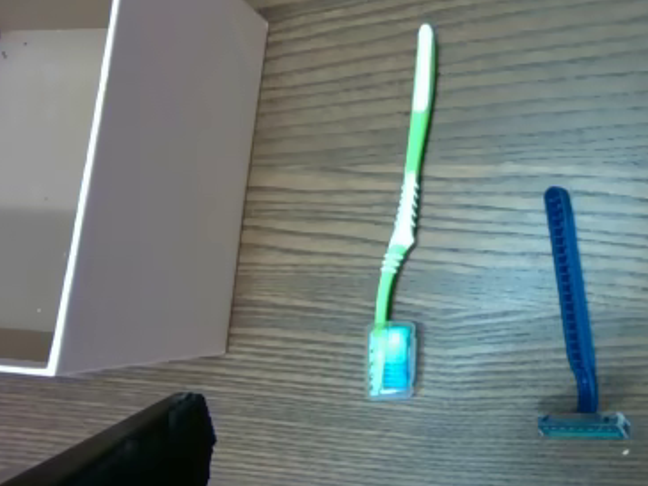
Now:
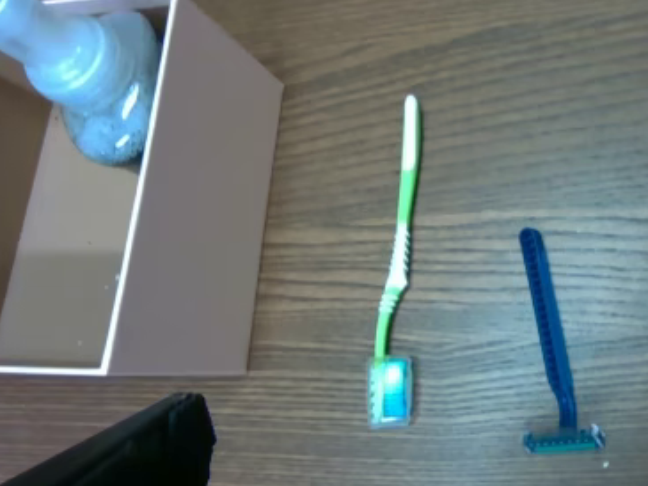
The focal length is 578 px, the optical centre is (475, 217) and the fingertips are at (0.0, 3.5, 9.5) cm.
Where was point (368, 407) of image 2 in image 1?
[366, 376]
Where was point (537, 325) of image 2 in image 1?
[559, 297]
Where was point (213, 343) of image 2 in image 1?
[191, 314]
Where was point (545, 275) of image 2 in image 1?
[572, 242]
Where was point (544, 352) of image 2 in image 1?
[565, 326]
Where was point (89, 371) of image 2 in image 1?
[36, 370]
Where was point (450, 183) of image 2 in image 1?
[467, 129]
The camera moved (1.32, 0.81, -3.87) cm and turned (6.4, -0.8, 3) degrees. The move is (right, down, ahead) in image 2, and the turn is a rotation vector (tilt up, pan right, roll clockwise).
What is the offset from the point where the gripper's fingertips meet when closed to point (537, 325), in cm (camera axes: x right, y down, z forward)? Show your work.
Same point in image 1: (559, 297)
Lens distortion: small
Corrected for the turn = (559, 297) rotated by (-6.4, 0.8, -3) degrees = (575, 359)
Shift in x = 575 − 537 = 38 px
Pixels from centre = 575 − 475 = 100 px
Depth = (focal length × move right − pixels from centre × move ahead) / shift = (578 × 1.32 − 100 × (-3.87)) / 38 = (762.96 − (-387)) / 38 = 1149.96 / 38 = 30.3 cm
Right of the camera = (x − centre x) × depth / focal length = (537 − 475) × 30.3 / 578 = 3.3 cm
Down from the camera = (y − centre y) × depth / focal length = (325 − 217) × 30.3 / 578 = 5.7 cm
From the fingertips = (right, down, depth) − fingertips = (3.3, 5.7, 30.3) − (0.0, 3.5, 9.5) = (3.3, 2.2, 20.8) cm
If I closed now, would that point be between the fingertips? no
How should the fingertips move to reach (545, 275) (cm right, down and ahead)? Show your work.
Same point in image 1: (572, 242)
Lens distortion: small
Corrected for the turn = (572, 242) rotated by (-6.4, 0.8, -3) degrees = (584, 302)
Shift in x = 584 − 545 = 39 px
Pixels from centre = 584 − 475 = 109 px
Depth = (focal length × move right − pixels from centre × move ahead) / shift = (578 × 1.32 − 109 × (-3.87)) / 39 = (762.96 − (-421.83)) / 39 = 1184.79 / 39 = 30.4 cm
Right of the camera = (x − centre x) × depth / focal length = (545 − 475) × 30.4 / 578 = 3.7 cm
Down from the camera = (y − centre y) × depth / focal length = (275 − 217) × 30.4 / 578 = 3.1 cm
From the fingertips = (right, down, depth) − fingertips = (3.7, 3.1, 30.4) − (0.0, 3.5, 9.5) = (3.7, -0.4, 20.9) cm
If I closed now, would that point be between the fingertips? no
